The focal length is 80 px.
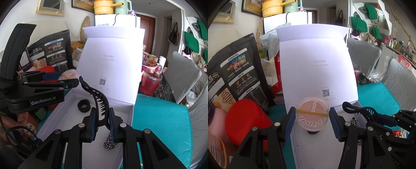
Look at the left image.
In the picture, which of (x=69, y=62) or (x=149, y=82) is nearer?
(x=149, y=82)

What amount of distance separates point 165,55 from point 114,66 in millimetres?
2864

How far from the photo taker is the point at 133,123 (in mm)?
229

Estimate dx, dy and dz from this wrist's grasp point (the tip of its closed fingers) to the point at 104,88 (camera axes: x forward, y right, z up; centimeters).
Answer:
(11.7, 0.5, 3.7)

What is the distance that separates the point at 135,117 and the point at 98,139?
0.140m

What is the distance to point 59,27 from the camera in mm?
378

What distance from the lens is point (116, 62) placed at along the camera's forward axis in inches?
9.56

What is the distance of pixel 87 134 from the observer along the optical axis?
64 mm

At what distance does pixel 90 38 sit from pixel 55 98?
0.961ft

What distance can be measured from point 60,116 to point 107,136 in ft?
0.553

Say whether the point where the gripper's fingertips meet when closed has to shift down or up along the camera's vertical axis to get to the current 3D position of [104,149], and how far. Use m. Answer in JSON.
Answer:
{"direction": "down", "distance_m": 0.129}

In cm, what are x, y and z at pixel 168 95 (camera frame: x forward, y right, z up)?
(32.2, 35.6, -3.5)

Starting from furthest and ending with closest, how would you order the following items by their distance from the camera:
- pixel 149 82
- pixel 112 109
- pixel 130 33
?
pixel 149 82 → pixel 130 33 → pixel 112 109

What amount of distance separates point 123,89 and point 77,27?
71.6cm

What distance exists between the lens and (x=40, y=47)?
232mm

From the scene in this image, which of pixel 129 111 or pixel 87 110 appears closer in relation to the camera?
pixel 129 111

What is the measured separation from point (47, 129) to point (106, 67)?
0.273 metres

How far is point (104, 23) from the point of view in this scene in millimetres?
670

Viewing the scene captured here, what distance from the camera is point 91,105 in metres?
0.287

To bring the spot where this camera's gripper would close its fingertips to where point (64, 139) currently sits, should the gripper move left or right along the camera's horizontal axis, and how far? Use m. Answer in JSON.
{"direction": "left", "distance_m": 0.037}

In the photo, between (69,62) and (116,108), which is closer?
(116,108)

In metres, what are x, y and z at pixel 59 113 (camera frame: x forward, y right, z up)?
(0.229, -0.143, -0.083)

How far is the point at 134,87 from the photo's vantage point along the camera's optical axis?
0.222m

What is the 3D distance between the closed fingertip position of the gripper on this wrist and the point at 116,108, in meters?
0.141

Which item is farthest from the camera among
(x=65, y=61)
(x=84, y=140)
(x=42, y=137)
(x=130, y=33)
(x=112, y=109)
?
(x=65, y=61)

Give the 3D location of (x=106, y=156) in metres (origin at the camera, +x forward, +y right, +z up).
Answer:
(0.156, 0.011, -0.181)

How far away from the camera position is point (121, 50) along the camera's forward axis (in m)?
0.241
